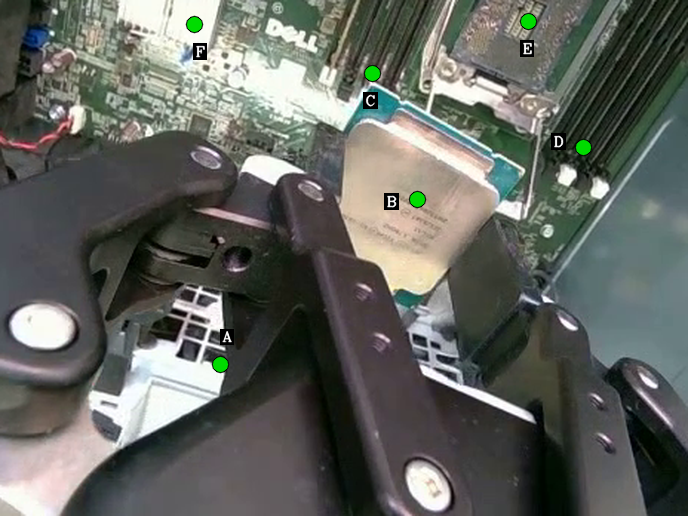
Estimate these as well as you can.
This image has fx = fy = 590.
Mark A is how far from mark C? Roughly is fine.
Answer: Around 169 mm.
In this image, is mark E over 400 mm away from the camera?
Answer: No.
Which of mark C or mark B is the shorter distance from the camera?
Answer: Mark B is closest.
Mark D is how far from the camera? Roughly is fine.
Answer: 309 mm, roughly.
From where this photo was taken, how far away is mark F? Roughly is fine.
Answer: Estimated at 278 mm.
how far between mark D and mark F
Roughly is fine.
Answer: Close to 208 mm.
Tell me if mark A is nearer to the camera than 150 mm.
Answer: No.
